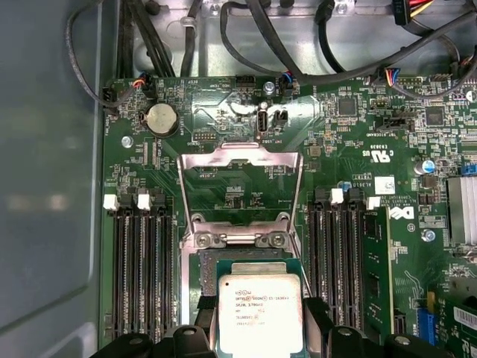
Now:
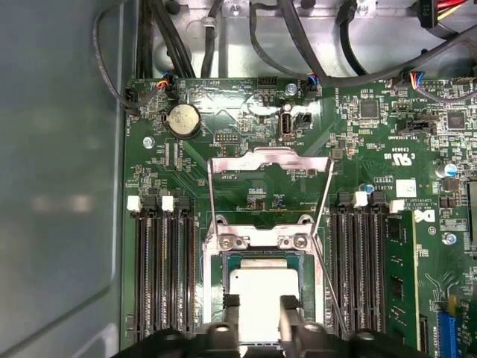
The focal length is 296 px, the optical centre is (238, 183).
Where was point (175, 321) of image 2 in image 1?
[153, 319]
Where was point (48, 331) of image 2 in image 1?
[13, 328]
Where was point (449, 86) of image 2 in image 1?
[427, 83]
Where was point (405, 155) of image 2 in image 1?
[384, 152]
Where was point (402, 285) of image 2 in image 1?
[378, 282]
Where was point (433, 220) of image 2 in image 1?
[412, 217]
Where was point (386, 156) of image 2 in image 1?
[364, 153]
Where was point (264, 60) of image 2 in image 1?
[236, 57]
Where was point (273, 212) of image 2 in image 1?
[251, 210]
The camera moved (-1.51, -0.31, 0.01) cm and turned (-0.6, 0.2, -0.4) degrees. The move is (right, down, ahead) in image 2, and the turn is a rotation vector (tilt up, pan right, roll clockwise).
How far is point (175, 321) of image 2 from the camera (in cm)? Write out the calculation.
Match in image 1: (153, 319)
Lens distortion: small
Corrected for the turn = (153, 319) rotated by (0.6, -0.2, 0.4) degrees = (151, 315)
Parallax in x = 151 - 175 = -24 px
Pixels from centre = 151 - 238 = -87 px
Depth = (focal length * move right - pixels from centre * move ahead) / parallax = (296 * (-1.51) - (-87) * 0.01) / (-24) = (-446.96 - (-0.87)) / (-24) = -446.09 / (-24) = 18.6 cm
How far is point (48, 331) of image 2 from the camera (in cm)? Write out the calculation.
Match in image 1: (13, 328)
Lens distortion: small
Corrected for the turn = (13, 328) rotated by (0.6, -0.2, 0.4) degrees = (12, 323)
Parallax in x = 12 - 48 = -36 px
Pixels from centre = 12 - 238 = -226 px
Depth = (focal length * move right - pixels from centre * move ahead) / parallax = (296 * (-1.51) - (-226) * 0.01) / (-36) = (-446.96 - (-2.26)) / (-36) = -444.7 / (-36) = 12.4 cm
